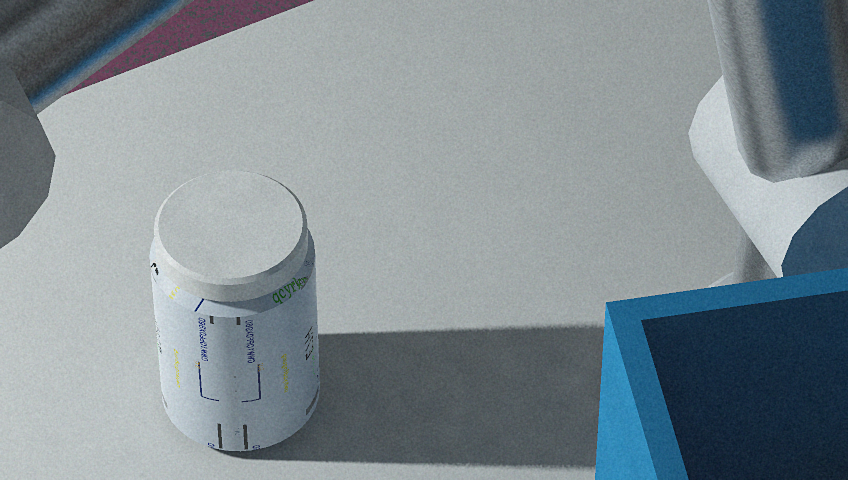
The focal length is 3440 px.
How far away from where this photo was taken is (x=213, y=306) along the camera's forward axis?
1475 mm

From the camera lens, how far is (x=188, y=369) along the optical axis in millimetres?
1511

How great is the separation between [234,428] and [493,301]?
0.497 feet

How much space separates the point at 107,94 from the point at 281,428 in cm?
24.2

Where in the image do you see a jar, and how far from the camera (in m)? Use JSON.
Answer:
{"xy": [235, 310], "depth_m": 1.475}

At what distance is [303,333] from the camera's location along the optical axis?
151.0 centimetres

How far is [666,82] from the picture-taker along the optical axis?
5.598 ft

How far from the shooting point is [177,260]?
4.822 ft

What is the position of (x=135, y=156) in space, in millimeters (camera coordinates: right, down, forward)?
(-140, -41, 1673)

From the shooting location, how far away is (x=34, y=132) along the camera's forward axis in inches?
41.04

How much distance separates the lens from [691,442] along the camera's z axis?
1.377m

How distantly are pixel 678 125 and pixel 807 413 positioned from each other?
335mm

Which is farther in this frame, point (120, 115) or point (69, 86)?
point (120, 115)

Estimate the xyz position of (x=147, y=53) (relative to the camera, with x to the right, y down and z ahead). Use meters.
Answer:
(-0.225, -0.151, 2.791)

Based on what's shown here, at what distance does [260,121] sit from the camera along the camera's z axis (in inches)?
66.47

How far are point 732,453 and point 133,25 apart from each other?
40.8cm

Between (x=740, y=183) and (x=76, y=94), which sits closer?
(x=740, y=183)

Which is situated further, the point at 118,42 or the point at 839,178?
the point at 839,178
